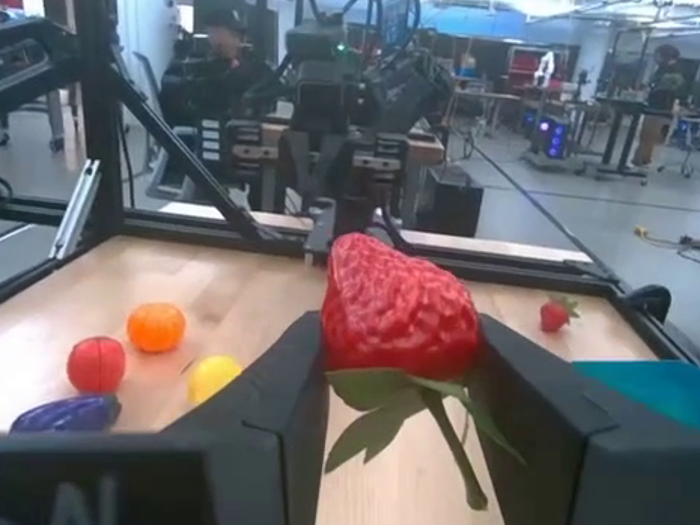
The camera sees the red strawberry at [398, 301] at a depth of nine centimetres.
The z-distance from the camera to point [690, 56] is four hundred twenty centimetres.
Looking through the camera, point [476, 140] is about four hundred fifty-three centimetres away.
